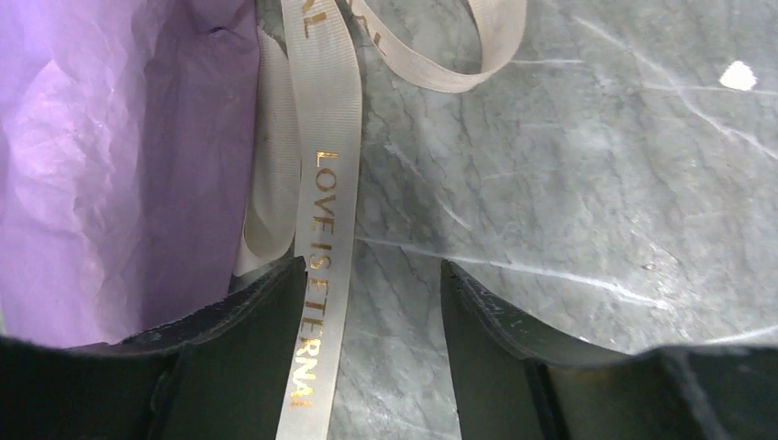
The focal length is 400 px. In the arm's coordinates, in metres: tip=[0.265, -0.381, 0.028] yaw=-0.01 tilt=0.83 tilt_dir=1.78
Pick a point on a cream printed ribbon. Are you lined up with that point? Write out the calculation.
Cream printed ribbon: at (309, 127)
Where the gripper would land if lowered vertically: (381, 261)
Gap right in the picture: about -0.030 m
Gap up in the picture: about 0.055 m
Picture right, in the arm's axes = (cos(yaw), sin(yaw)) = (cos(-0.01), sin(-0.01)) = (1.000, -0.010)
Picture up, in the arm's axes = (-sin(yaw), cos(yaw)) = (0.010, 1.000)
Move = gap right * picture right + gap up * picture up = -0.030 * (1.000, -0.010) + 0.055 * (0.010, 1.000) = (-0.029, 0.055) m
Goal = tip + move = (0.265, -0.381) + (-0.029, 0.055) = (0.236, -0.326) m
Length of the move = sqrt((-0.029)^2 + 0.055^2) = 0.062 m
Lined up (within 0.02 m)? 0.062 >= 0.02, so no
